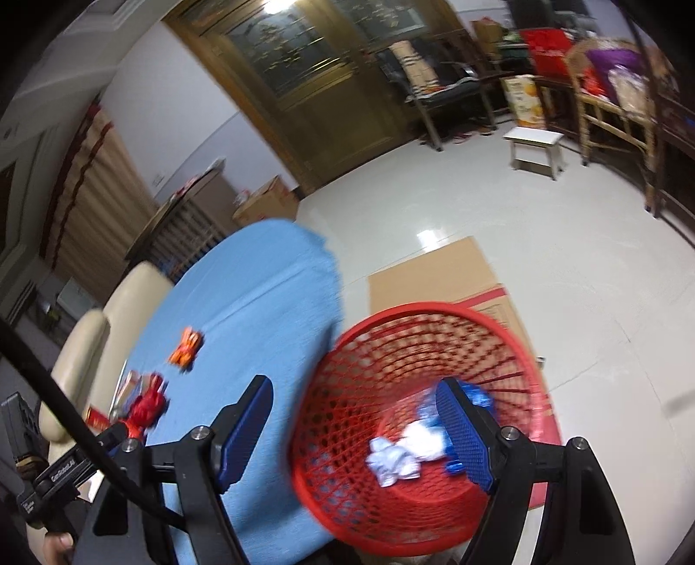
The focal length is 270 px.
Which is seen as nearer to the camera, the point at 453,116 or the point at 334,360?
the point at 334,360

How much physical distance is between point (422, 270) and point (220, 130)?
251.9cm

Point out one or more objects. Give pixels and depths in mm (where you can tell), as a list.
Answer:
- wooden doors [313, 78]: 1705 mm
- blue bag [476, 398]
- red basket [330, 383]: 294 mm
- pale floor [500, 209]: 1083 mm
- small white stool [537, 146]: 931 mm

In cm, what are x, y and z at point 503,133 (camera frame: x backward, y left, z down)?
(-149.0, -116.4, -133.1)

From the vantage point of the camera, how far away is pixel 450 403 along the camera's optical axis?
100mm

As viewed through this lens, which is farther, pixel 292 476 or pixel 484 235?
pixel 484 235

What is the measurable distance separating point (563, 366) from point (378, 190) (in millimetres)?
1660

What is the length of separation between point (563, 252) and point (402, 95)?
6.771ft

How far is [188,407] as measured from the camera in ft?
0.97

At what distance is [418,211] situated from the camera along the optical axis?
1.41 metres

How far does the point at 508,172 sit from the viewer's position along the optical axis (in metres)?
1.19

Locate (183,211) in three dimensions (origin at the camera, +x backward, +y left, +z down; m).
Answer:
(-1.777, 1.374, -0.773)

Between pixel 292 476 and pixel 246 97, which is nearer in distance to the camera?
pixel 292 476

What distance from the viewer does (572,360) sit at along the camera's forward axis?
574 millimetres

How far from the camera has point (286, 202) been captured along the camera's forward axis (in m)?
2.24

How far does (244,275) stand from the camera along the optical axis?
1.443 ft

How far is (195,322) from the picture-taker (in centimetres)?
45.5

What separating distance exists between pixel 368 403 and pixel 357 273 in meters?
1.05
